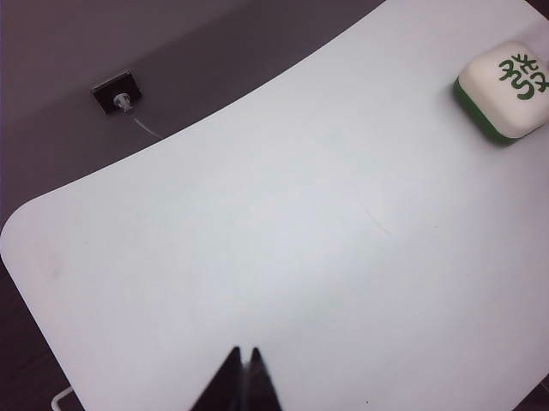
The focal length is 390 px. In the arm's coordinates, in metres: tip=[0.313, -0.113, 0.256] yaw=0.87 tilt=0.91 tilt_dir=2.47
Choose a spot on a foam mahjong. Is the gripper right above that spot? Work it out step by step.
Foam mahjong: at (506, 91)
Spot straight below the gripper: (281, 370)
Error right in the image ~ 0.240 m
Error up in the image ~ 0.288 m
Image right, in the arm's axes = (cos(yaw), sin(yaw)) = (cos(0.87), sin(0.87)) = (0.645, 0.764)
Image up, in the arm's axes = (-sin(yaw), cos(yaw)) = (-0.764, 0.645)
Move = error right * image right + error up * image up = 0.240 * (0.645, 0.764) + 0.288 * (-0.764, 0.645) = (-0.065, 0.369) m
New position = tip + move = (0.313, -0.113) + (-0.065, 0.369) = (0.248, 0.256) m
Distance to move = sqrt((-0.065)**2 + 0.369**2) = 0.375 m
Lined up (within 0.02 m)? 0.375 >= 0.02, so no
